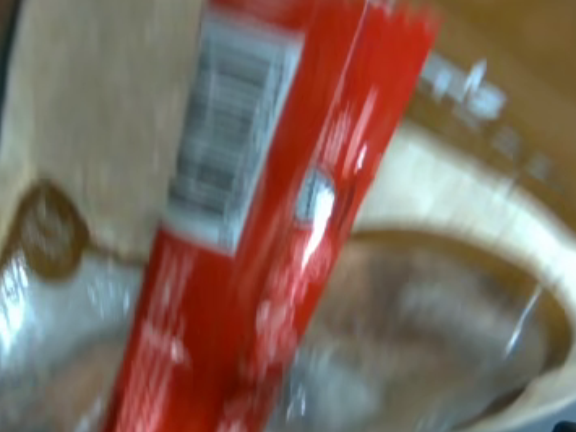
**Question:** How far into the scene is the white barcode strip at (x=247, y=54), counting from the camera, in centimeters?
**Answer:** 8.0

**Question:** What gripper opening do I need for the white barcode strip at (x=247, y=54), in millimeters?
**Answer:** 14

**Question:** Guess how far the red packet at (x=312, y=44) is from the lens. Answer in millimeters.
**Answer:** 77

